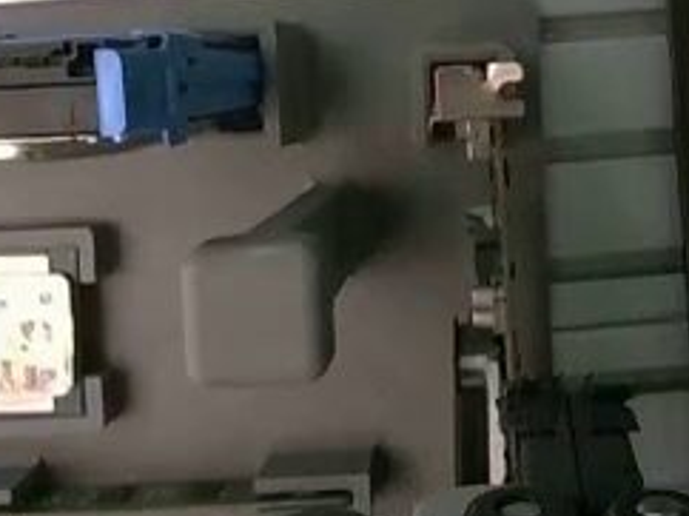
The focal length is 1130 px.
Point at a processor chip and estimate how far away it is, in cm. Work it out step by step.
Pixel: (4, 329)
Edges: (5, 275), (5, 411)
Apparent size = 411 - 275 = 136 px
Real size ~ 4.4 cm
Distance = focal length * real size / apparent size = 1130 * 4.4 / 136 = 36.6 cm
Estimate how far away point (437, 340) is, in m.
0.37
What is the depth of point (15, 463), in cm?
36.5
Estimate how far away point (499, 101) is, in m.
0.25
